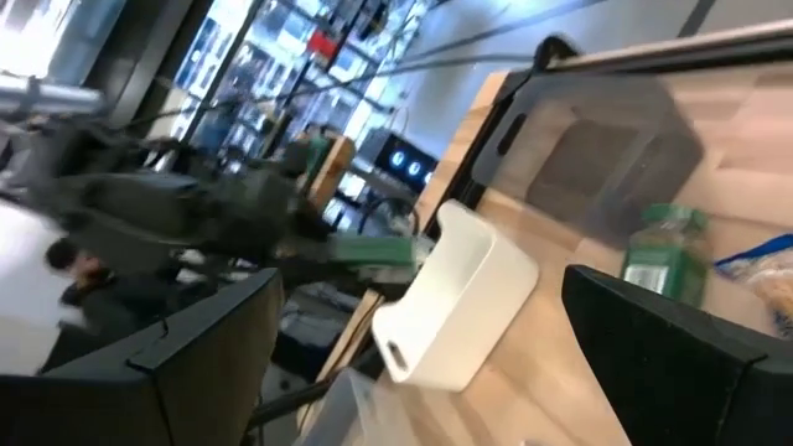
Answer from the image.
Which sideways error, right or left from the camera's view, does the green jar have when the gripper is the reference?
Right
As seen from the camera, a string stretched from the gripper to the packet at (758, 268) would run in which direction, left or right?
Right
